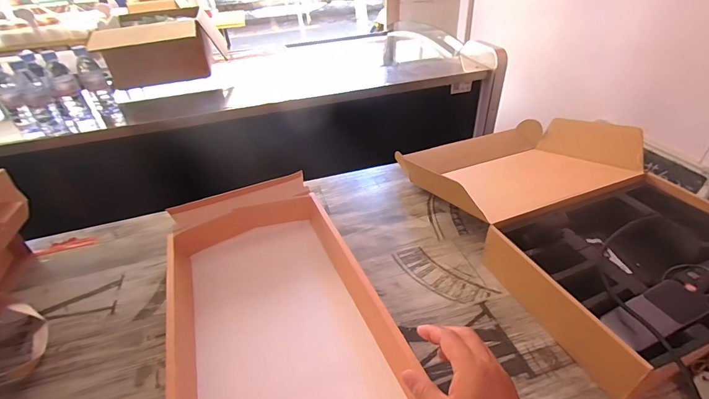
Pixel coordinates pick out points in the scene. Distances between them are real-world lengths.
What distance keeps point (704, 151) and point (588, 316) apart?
1200 millimetres

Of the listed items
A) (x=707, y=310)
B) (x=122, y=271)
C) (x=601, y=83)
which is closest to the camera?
(x=707, y=310)

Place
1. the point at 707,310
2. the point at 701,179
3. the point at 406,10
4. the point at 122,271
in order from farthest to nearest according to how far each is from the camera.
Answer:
1. the point at 406,10
2. the point at 701,179
3. the point at 122,271
4. the point at 707,310

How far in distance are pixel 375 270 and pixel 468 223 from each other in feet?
0.720

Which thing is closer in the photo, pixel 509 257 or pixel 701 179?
pixel 509 257

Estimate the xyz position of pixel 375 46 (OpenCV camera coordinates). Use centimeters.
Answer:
(13.0, -95.3, 220.9)

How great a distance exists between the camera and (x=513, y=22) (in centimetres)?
178.9

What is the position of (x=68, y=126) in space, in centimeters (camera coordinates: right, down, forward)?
(-82.1, -20.9, 101.6)

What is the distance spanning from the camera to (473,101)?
4.294 ft

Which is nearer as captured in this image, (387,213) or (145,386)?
(145,386)

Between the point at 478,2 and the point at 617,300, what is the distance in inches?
78.49

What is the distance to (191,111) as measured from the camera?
49.20 inches

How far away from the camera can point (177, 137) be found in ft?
3.673

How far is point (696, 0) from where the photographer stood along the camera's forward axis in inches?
42.16

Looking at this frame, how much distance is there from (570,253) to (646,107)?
1.170 metres

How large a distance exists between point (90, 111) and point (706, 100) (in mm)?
1922

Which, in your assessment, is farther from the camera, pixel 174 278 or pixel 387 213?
pixel 387 213

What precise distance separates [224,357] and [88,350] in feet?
0.662

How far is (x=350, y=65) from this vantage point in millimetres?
2169

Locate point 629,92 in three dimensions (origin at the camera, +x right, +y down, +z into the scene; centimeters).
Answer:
(105.2, -40.8, 135.1)

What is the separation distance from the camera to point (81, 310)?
59.0 cm

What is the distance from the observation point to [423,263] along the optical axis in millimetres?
619

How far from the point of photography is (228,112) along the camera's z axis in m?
1.048
